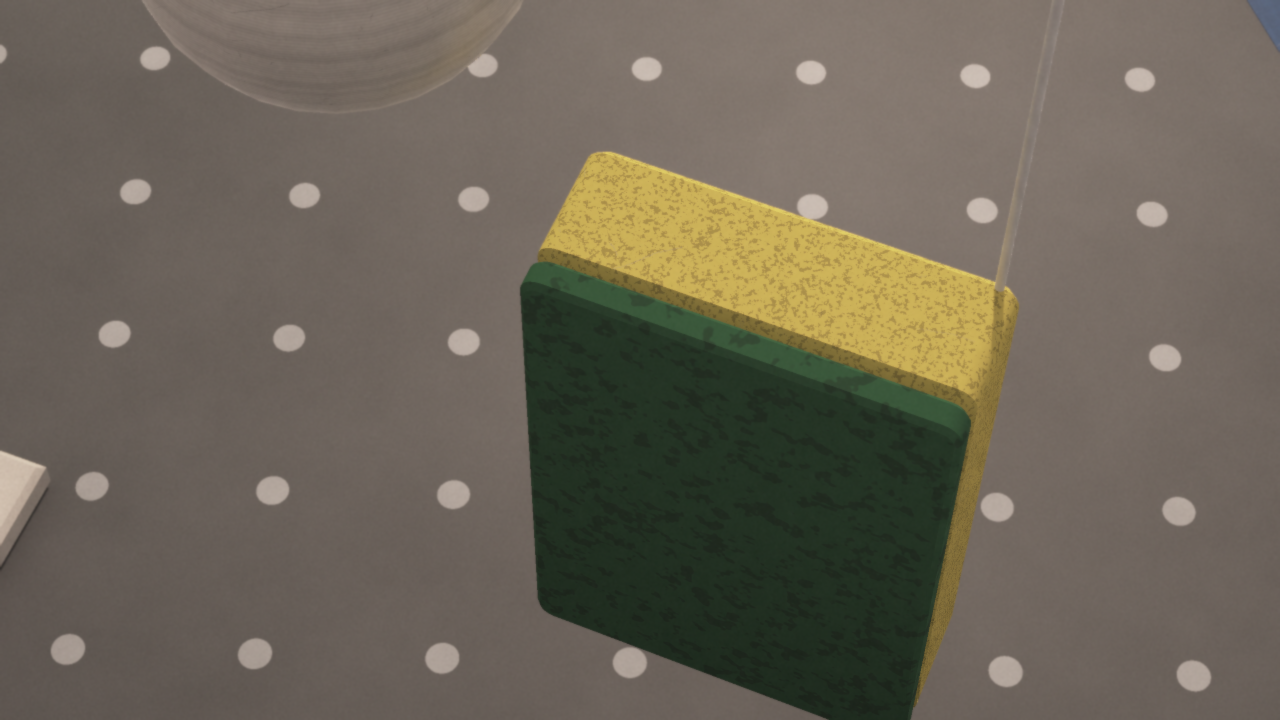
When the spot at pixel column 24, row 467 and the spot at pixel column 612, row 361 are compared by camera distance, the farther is the spot at pixel column 24, row 467.
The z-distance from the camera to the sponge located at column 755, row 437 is 45 centimeters.
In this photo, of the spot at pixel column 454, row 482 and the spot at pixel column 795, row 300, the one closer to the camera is the spot at pixel column 795, row 300.
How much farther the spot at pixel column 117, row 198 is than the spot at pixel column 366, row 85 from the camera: 50 centimeters.
